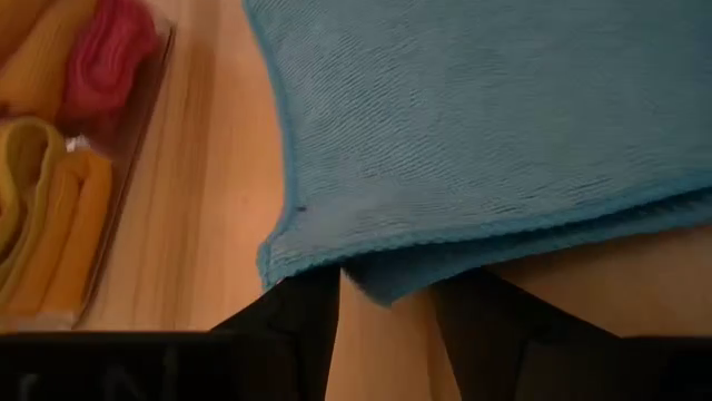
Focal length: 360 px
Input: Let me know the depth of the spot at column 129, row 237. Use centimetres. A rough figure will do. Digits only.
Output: 20
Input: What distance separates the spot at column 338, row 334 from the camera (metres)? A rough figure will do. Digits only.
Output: 0.11
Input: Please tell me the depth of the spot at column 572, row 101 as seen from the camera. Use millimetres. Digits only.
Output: 95
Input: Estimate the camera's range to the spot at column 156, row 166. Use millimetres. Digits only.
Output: 204
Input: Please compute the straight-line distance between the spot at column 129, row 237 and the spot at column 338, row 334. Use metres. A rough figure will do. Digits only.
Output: 0.15
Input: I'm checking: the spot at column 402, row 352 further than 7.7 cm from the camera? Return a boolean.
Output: True
